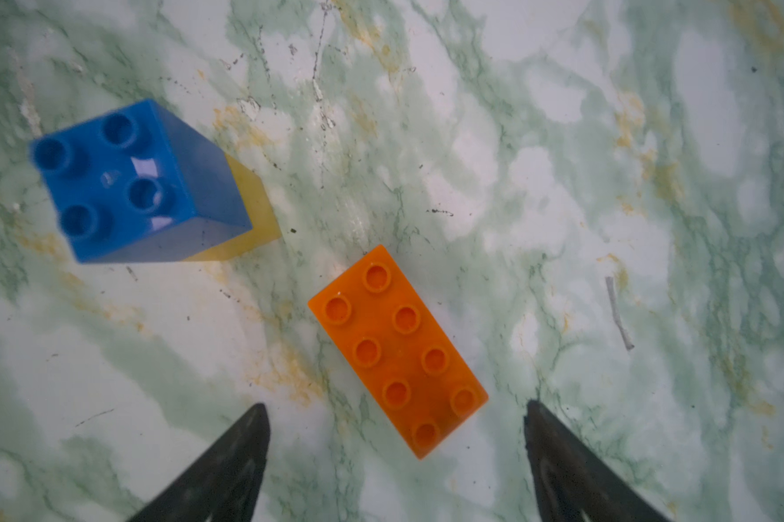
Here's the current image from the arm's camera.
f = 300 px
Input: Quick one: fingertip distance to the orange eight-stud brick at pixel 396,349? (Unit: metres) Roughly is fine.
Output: The orange eight-stud brick at pixel 396,349 is 0.02 metres away.
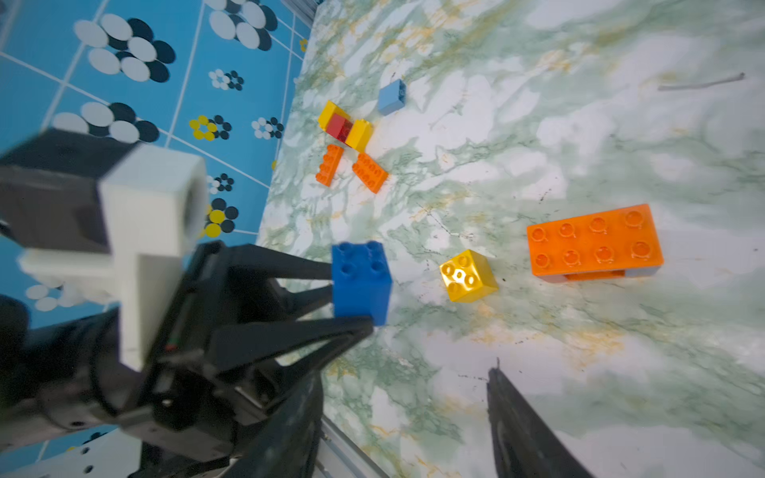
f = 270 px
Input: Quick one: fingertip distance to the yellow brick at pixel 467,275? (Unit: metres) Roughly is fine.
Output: The yellow brick at pixel 467,275 is 0.14 metres away.
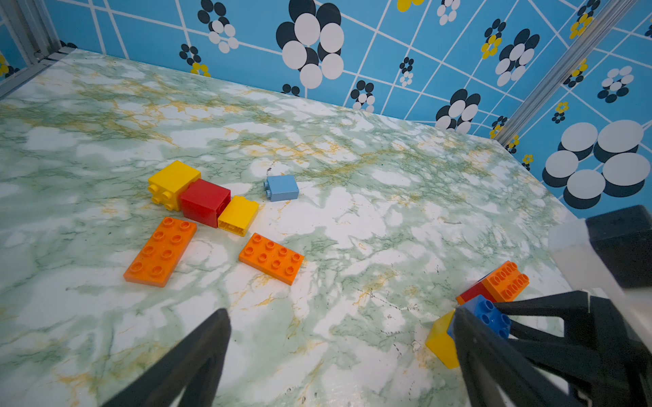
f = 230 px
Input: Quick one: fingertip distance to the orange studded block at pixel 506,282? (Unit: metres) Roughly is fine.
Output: The orange studded block at pixel 506,282 is 0.28 metres away.
